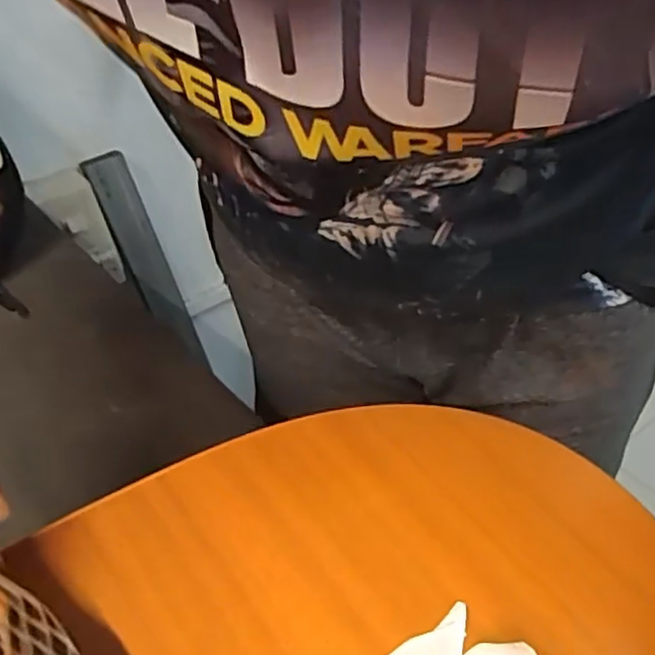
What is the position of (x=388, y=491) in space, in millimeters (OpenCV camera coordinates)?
(28, 77, 284)

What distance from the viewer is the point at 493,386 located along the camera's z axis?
50.8 cm

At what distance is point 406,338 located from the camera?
508 millimetres

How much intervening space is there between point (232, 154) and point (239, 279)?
0.771 ft

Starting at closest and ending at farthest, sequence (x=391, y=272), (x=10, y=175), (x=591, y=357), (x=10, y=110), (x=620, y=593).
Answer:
(x=620, y=593) → (x=391, y=272) → (x=591, y=357) → (x=10, y=175) → (x=10, y=110)

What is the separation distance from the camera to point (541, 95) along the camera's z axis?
0.691ft

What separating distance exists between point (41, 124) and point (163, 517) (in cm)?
66.1

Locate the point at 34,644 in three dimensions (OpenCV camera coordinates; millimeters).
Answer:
(-102, 110, 210)

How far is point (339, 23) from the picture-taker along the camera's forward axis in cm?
22.0

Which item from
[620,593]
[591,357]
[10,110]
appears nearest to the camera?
[620,593]

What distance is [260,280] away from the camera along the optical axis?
1.833 ft

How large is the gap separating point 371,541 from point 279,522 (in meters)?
0.04

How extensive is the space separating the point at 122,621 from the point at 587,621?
0.19 m

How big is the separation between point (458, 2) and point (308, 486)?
0.19 m

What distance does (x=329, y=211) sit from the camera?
0.35 meters

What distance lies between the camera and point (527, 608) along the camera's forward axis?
0.24 meters

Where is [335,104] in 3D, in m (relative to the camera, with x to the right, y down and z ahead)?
(0.004, -0.071, 0.240)

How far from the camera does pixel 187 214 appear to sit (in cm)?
93.6

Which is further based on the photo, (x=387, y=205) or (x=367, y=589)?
(x=387, y=205)

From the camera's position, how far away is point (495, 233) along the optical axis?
1.130ft

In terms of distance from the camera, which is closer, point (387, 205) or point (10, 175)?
point (387, 205)

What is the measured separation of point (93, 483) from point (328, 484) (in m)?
0.25

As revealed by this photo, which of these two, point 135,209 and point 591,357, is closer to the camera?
point 591,357
